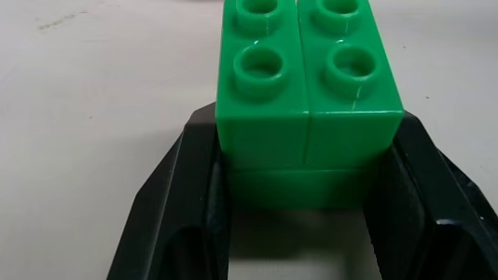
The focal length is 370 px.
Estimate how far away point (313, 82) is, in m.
0.07
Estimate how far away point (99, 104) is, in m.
0.10
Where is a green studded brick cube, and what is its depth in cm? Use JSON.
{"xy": [356, 110], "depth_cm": 6.3}
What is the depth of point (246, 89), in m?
0.06
